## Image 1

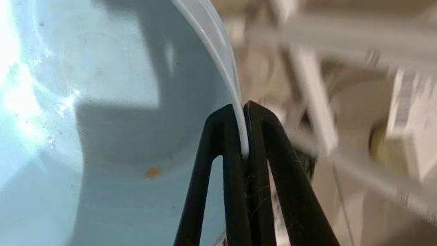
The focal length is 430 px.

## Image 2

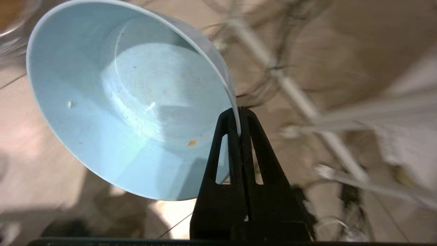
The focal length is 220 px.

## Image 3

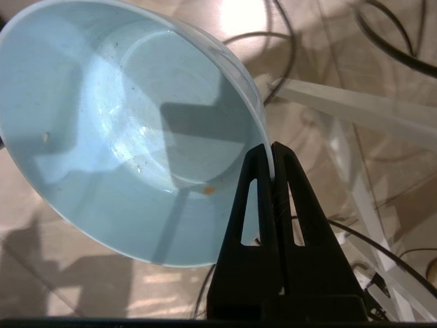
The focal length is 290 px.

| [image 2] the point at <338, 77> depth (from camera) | 72 centimeters |
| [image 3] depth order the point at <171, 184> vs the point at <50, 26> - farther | the point at <171, 184> |
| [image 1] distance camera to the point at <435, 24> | 33 centimeters |
